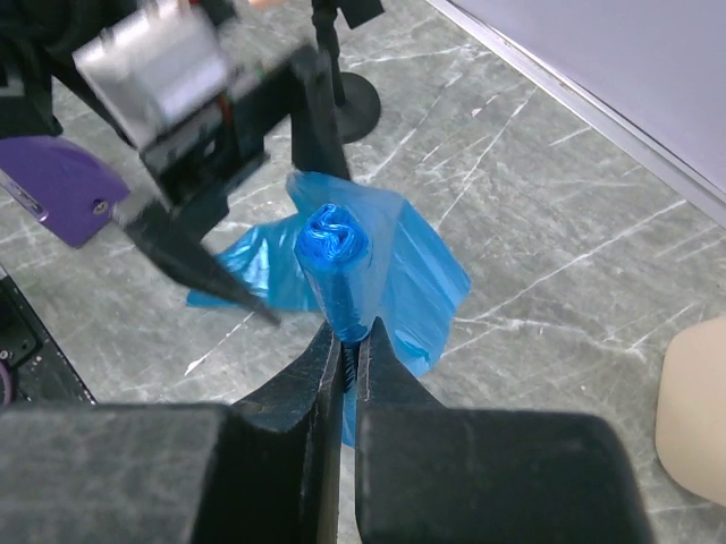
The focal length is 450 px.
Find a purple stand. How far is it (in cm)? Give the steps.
Position in the image: (59, 181)
Edges: (29, 212), (79, 147)
Size in the image = √((79 - 29)² + (212 - 147)²) = 82 px
Physical size ≈ 9.6 cm
Depth = focal length × physical size / size in the image = 450 × 9.6 / 82 = 52.7 cm
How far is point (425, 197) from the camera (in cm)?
58.3
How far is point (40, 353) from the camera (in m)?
0.560
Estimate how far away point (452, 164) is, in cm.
59.3
